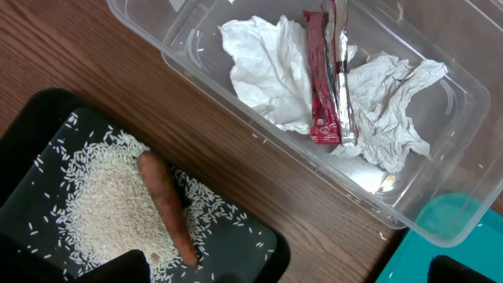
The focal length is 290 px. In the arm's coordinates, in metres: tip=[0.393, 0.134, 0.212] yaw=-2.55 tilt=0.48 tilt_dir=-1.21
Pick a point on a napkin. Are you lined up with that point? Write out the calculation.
Napkin: pixel (269, 73)
Where the gripper would land: (265, 197)
Gap right in the image ≈ 0.002 m
Gap up in the image ≈ 0.125 m
Image right, in the arm's axes = (cos(yaw), sin(yaw)) = (cos(-2.55), sin(-2.55)) = (-0.830, -0.558)
Image up, in the arm's axes = (-sin(yaw), cos(yaw)) = (0.558, -0.830)
Move = gap right * image right + gap up * image up = 0.002 * (-0.830, -0.558) + 0.125 * (0.558, -0.830) = (0.068, -0.105) m
Target = tip + move = (0.393, 0.134) + (0.068, -0.105) = (0.461, 0.029) m
Distance to move = sqrt(0.068^2 + (-0.105)^2) = 0.125 m
Lined up (within 0.02 m)? 0.125 >= 0.02, so no
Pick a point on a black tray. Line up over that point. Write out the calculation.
Black tray: pixel (243, 243)
Where the gripper would land: (265, 197)
Gap right in the image ≈ -0.022 m
Gap up in the image ≈ -0.049 m
Image right, in the arm's axes = (cos(yaw), sin(yaw)) = (cos(-2.55), sin(-2.55)) = (-0.830, -0.558)
Image up, in the arm's axes = (-sin(yaw), cos(yaw)) = (0.558, -0.830)
Move = gap right * image right + gap up * image up = -0.022 * (-0.830, -0.558) + (-0.049) * (0.558, -0.830) = (-0.009, 0.053) m
Target = tip + move = (0.393, 0.134) + (-0.009, 0.053) = (0.384, 0.187) m
Distance to move = sqrt((-0.009)^2 + 0.053^2) = 0.054 m
Lined up before moving (within 0.02 m)? 0.054 >= 0.02, so no
